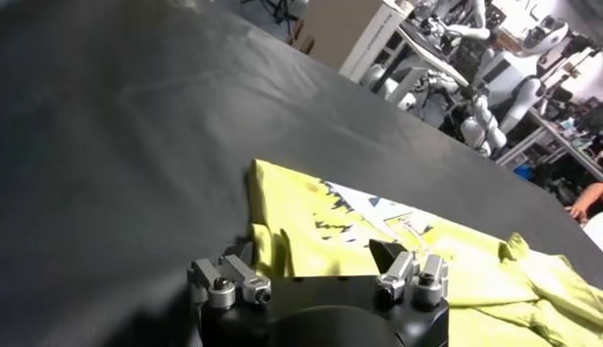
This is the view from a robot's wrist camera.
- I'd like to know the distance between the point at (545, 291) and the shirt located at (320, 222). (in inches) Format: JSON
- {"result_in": 12.7}
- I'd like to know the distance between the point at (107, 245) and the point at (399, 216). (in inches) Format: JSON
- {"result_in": 12.0}
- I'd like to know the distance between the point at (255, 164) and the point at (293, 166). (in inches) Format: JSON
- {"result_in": 2.0}
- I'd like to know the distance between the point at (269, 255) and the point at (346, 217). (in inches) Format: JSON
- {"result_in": 3.9}
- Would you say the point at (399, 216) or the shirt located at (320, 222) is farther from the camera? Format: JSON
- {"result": "point at (399, 216)"}
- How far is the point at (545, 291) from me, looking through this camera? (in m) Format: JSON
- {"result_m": 0.390}
